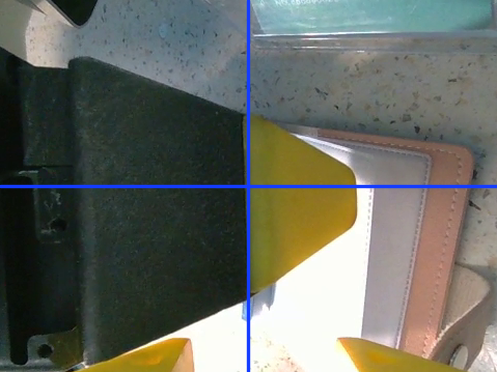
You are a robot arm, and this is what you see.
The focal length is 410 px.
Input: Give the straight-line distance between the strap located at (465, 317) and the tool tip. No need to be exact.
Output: approx. 6 cm
